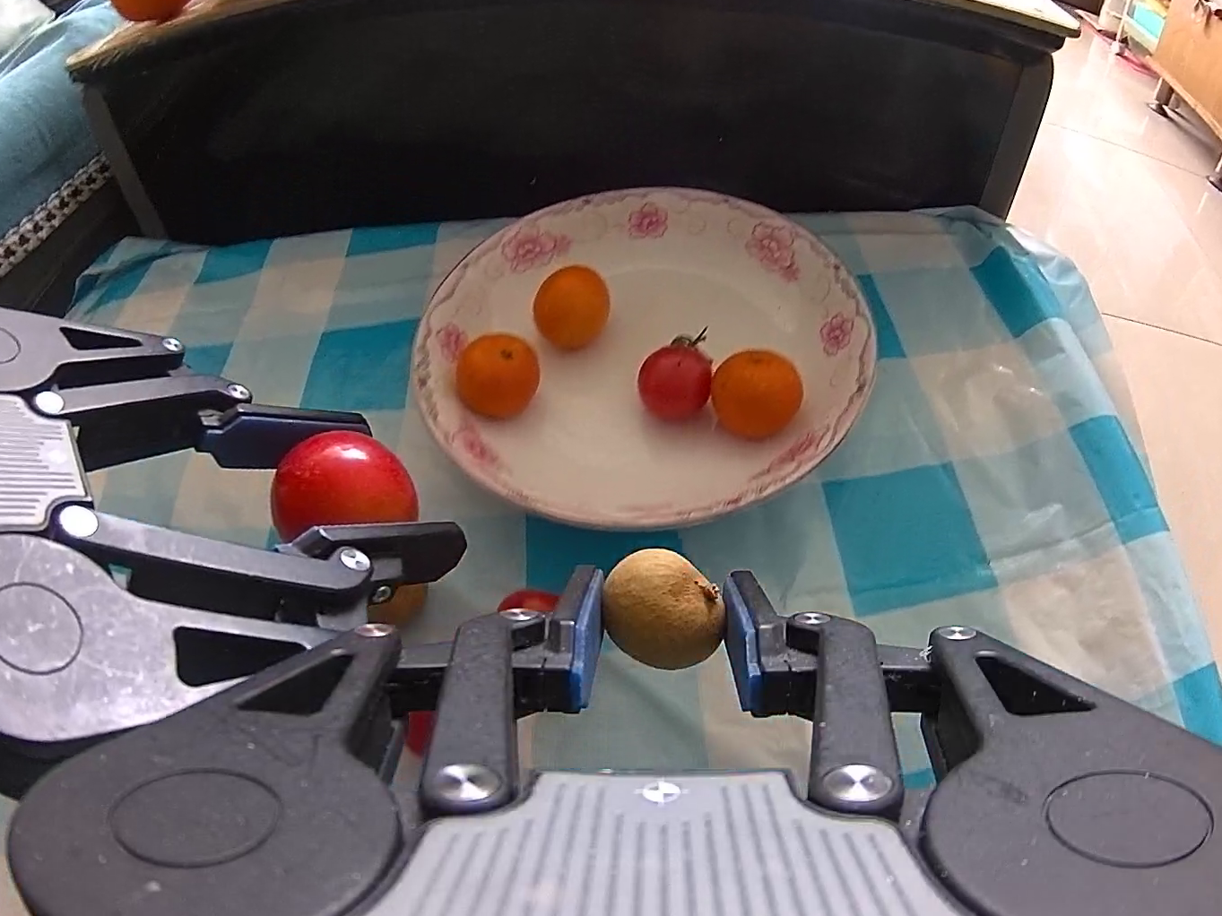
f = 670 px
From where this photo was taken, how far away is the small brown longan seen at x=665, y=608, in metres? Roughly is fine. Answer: 0.13 metres
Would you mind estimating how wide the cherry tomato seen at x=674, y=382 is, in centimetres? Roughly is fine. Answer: 3 centimetres
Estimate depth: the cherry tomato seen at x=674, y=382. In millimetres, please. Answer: 246 millimetres
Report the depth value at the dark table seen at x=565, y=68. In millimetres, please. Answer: 291 millimetres
